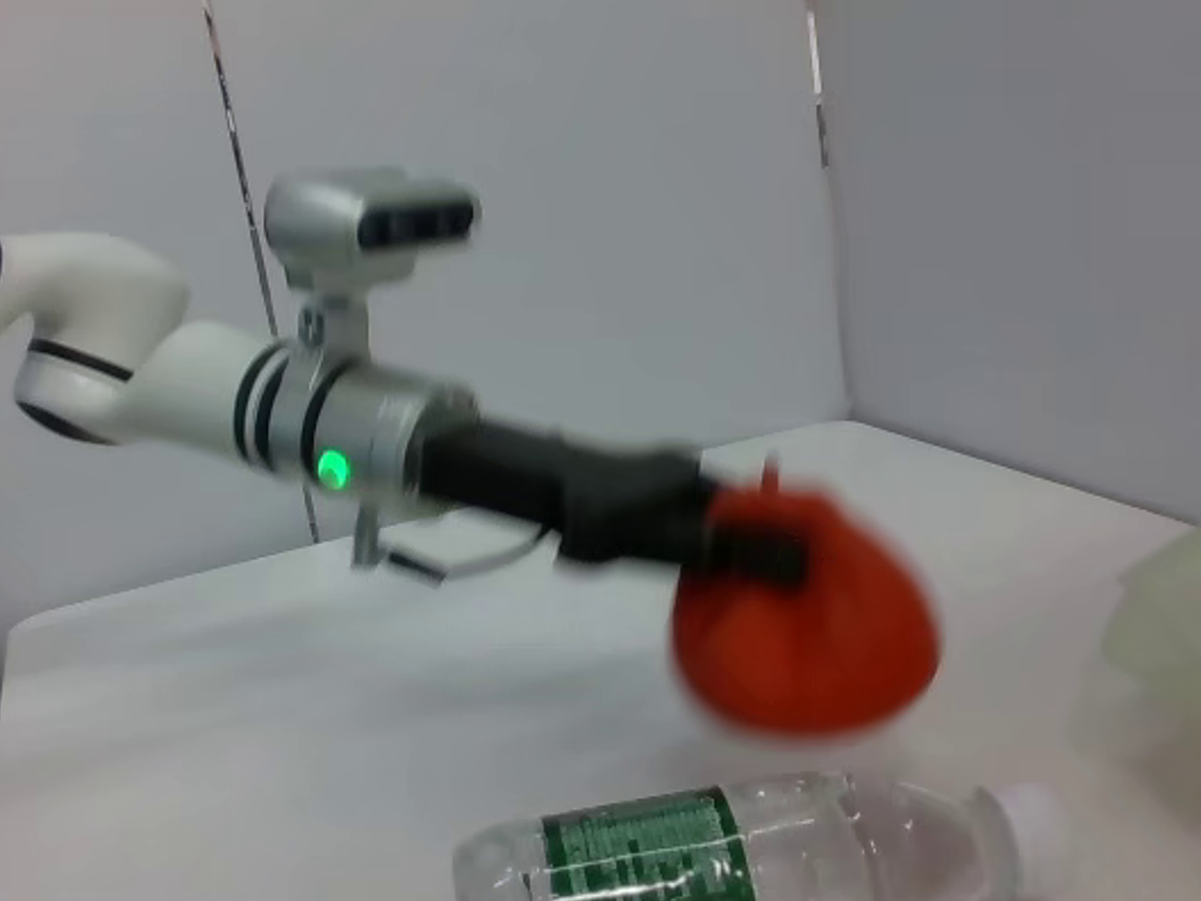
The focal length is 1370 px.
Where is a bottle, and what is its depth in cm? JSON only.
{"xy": [788, 868], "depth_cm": 38.2}
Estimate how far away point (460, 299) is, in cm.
90.7
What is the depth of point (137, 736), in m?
0.649
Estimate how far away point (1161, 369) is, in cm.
71.4
